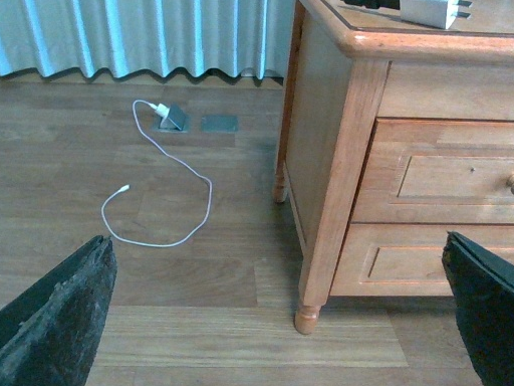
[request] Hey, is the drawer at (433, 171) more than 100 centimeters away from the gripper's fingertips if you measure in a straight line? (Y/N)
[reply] N
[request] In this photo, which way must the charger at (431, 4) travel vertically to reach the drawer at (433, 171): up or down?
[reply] down
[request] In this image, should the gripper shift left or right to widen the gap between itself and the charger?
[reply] left
